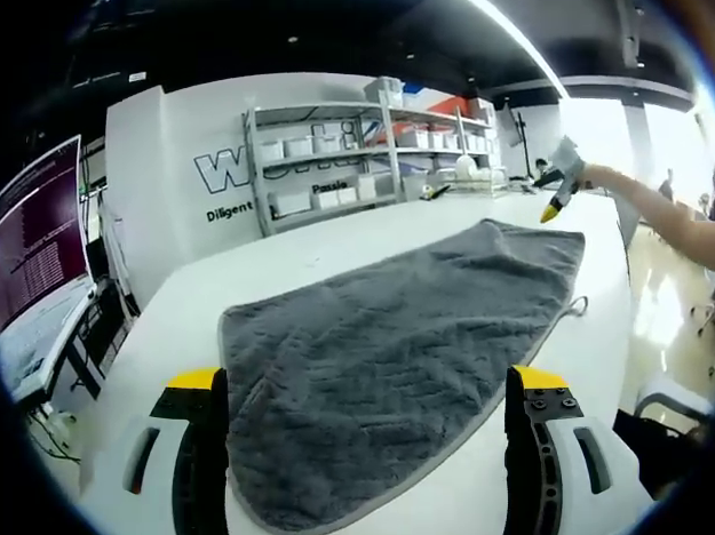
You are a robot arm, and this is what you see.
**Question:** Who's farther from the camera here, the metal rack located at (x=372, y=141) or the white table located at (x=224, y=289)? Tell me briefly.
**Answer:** The metal rack.

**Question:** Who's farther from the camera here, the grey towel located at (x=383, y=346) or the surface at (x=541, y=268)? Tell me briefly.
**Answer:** The surface at (x=541, y=268).

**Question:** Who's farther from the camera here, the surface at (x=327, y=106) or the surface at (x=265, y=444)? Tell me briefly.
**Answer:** The surface at (x=327, y=106).

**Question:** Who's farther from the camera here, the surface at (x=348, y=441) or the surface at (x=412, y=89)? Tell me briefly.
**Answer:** The surface at (x=412, y=89).

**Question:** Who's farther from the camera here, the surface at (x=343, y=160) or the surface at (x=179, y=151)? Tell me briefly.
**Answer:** The surface at (x=343, y=160).

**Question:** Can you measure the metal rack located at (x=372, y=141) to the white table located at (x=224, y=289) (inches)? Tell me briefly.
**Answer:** Roughly 122.9 inches in a straight line.

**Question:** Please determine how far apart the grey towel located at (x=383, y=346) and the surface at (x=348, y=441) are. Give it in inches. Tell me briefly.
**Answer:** Around 4.3 inches, point to point.

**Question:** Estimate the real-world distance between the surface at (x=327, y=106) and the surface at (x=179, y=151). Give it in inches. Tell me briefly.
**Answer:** Straight line: 66.1 inches.

